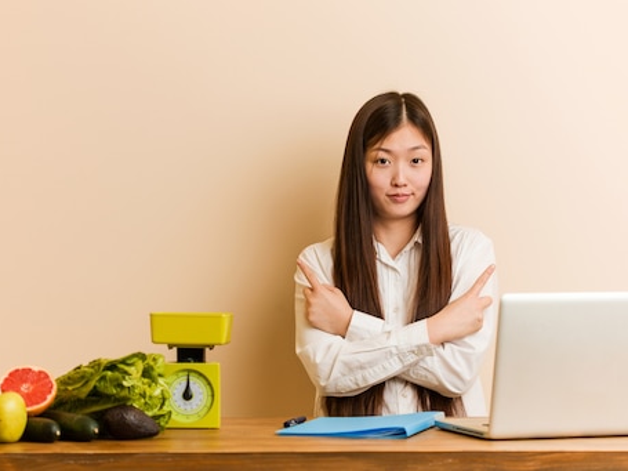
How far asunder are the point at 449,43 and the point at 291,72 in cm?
51

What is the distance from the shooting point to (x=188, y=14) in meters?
3.46

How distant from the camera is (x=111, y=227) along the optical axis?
347 cm

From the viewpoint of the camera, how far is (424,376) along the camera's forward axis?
288cm

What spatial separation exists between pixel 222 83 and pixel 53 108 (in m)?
0.54

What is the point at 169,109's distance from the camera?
3478mm

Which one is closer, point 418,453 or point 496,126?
point 418,453

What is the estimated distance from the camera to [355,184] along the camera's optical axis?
3.15 metres

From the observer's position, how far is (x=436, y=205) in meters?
3.16

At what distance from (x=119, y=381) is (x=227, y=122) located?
147cm

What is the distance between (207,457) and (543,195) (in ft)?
6.33

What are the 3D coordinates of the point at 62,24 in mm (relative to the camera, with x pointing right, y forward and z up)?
(-788, 3454, 662)

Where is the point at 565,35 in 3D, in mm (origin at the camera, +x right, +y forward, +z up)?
(807, 3545, 643)

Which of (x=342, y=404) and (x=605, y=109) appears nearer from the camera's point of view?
(x=342, y=404)

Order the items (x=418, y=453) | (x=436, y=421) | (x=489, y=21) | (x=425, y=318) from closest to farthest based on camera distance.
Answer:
(x=418, y=453)
(x=436, y=421)
(x=425, y=318)
(x=489, y=21)

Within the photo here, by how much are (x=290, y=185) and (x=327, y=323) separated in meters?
0.69

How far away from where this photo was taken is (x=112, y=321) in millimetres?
3468

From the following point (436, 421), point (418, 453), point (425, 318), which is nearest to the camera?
point (418, 453)

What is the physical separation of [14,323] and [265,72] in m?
1.12

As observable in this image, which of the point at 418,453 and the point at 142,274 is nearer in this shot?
the point at 418,453

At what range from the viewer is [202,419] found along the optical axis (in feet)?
7.76

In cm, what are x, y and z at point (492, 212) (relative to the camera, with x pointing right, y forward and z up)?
(57, 354, 8)

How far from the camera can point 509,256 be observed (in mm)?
3538
